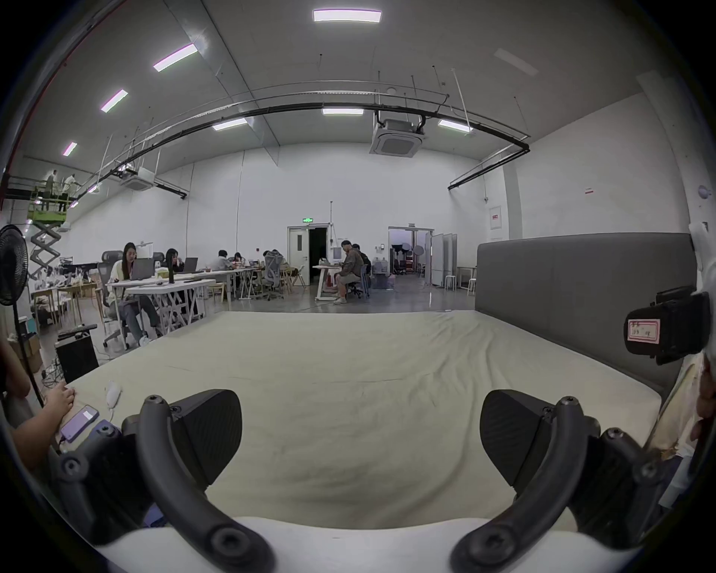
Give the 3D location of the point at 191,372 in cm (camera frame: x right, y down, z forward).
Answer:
(-58.3, 29.7, 55.1)

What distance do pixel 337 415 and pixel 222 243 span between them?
8103 millimetres

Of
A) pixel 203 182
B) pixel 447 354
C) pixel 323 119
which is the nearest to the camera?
pixel 447 354

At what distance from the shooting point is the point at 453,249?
6316 mm

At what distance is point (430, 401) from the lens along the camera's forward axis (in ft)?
1.597

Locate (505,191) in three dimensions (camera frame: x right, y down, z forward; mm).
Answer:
(5392, -3498, 6072)

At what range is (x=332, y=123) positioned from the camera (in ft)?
17.794

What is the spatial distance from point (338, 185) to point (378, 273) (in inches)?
133.00

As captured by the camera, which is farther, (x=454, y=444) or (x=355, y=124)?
(x=355, y=124)

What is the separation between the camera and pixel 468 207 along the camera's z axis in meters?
7.276

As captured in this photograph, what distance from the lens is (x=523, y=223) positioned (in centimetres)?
613.1

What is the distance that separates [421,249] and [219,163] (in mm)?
8681

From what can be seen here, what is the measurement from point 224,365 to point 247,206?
7564 millimetres

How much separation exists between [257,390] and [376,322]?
83.0 cm

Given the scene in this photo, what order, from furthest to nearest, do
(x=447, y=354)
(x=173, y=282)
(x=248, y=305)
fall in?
1. (x=248, y=305)
2. (x=173, y=282)
3. (x=447, y=354)

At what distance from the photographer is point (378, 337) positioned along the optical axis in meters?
0.997

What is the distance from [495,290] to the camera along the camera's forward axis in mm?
1221

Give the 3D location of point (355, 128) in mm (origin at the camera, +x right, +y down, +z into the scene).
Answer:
(-105, -5230, 5762)

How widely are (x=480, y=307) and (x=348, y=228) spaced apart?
242.75 inches

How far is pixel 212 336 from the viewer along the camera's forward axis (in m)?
0.906

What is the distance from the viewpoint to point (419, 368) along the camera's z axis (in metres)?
0.676

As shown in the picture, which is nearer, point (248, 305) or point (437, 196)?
point (248, 305)

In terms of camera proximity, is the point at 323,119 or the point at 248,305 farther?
the point at 323,119
